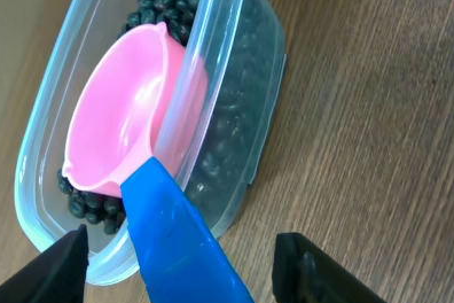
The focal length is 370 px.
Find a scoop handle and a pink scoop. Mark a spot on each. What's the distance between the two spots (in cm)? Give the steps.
Scoop handle: at (196, 289), depth ≈ 8.0 cm
Pink scoop: at (123, 103), depth ≈ 18.6 cm
Difference in the image plane ≈ 5.4 cm
Depth difference = 18.6 - 8.0 = 10.6 cm
Distance = √(difference in the image plane² + depth difference²) = √(5.4² + 10.6²) = 11.9 cm
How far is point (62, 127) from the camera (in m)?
0.206
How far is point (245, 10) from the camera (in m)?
0.151
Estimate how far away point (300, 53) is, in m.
0.184
